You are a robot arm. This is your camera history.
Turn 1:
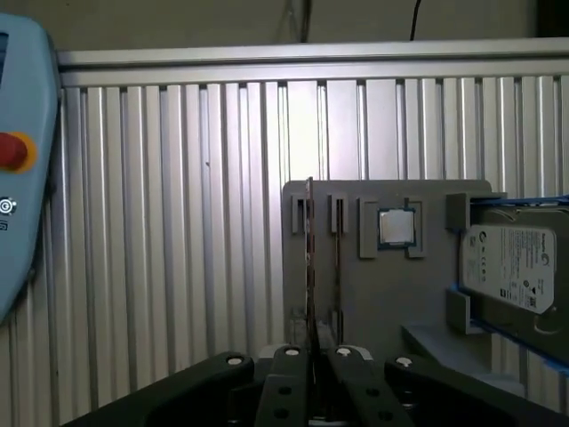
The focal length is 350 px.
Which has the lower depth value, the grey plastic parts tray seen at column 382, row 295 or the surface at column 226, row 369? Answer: The surface at column 226, row 369
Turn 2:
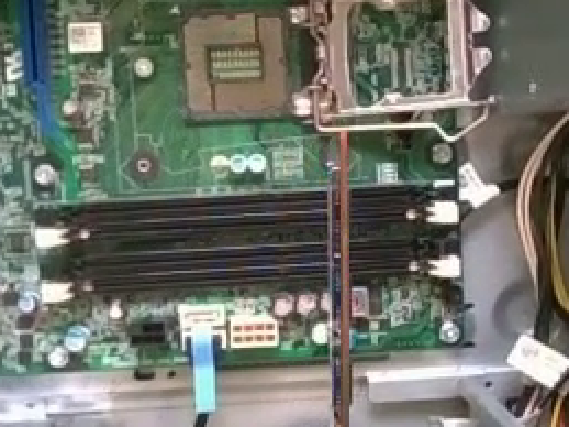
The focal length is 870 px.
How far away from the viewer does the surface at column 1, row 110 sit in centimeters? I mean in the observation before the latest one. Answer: 31.4 cm
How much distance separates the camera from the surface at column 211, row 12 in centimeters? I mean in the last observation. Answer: 34.1 cm
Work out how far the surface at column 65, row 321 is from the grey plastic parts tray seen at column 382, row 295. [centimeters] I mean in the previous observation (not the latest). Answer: 31.6 cm
